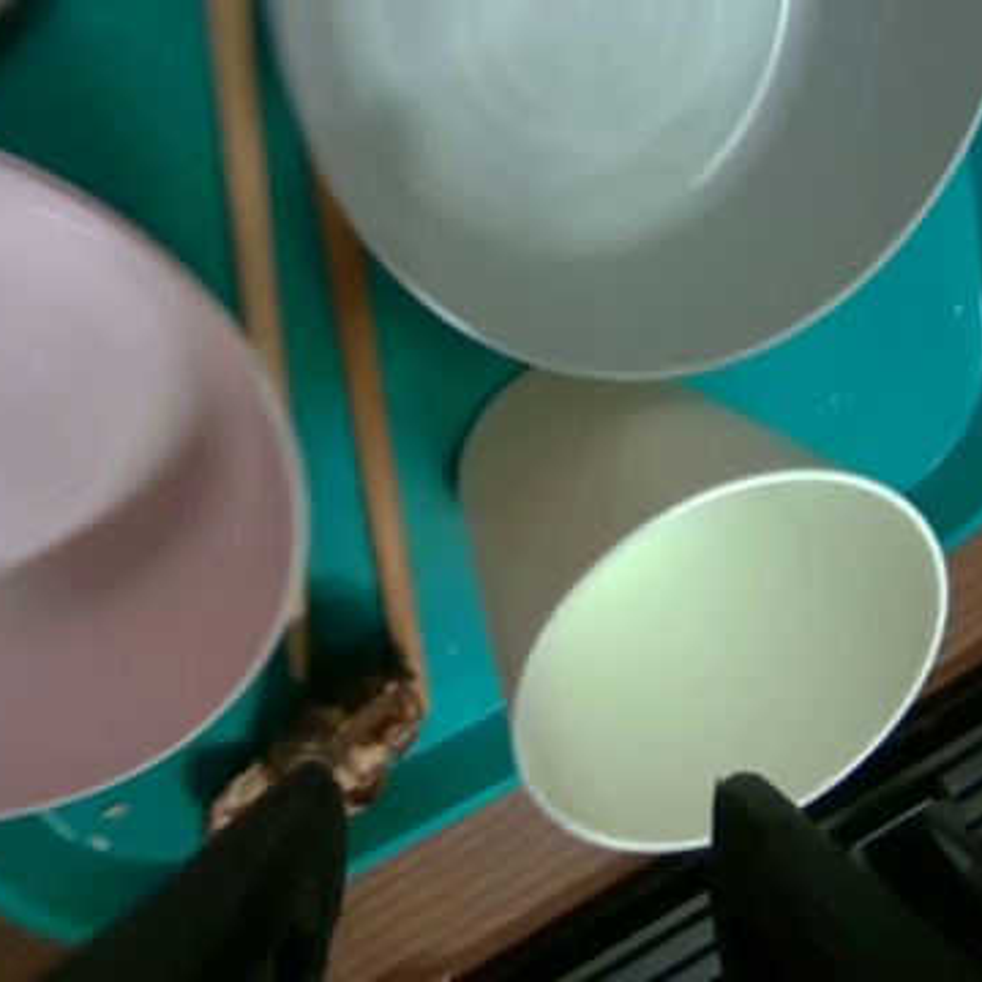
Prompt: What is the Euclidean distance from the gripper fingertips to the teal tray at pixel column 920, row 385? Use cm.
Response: 18 cm from the fingertips.

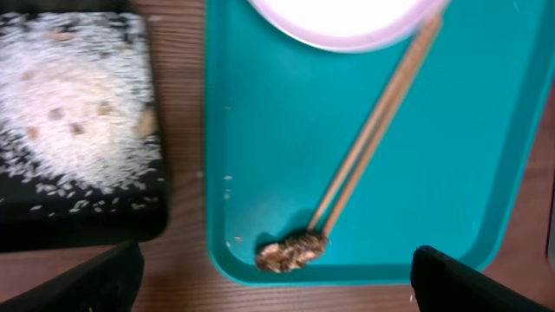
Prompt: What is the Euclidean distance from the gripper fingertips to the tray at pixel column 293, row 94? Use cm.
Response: 17 cm from the fingertips.

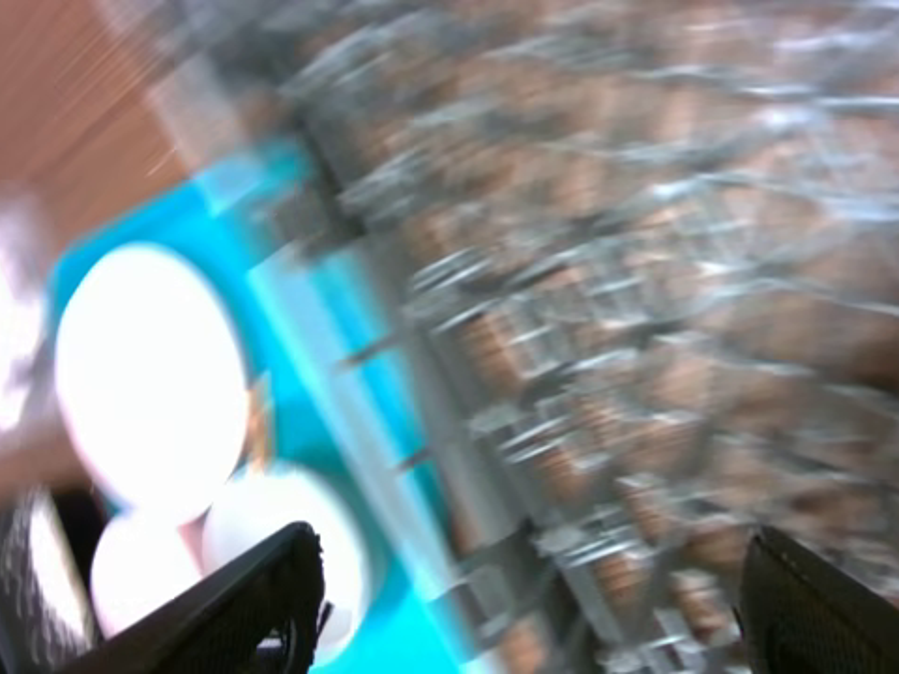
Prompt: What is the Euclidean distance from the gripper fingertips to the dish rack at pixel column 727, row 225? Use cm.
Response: 22 cm from the fingertips.

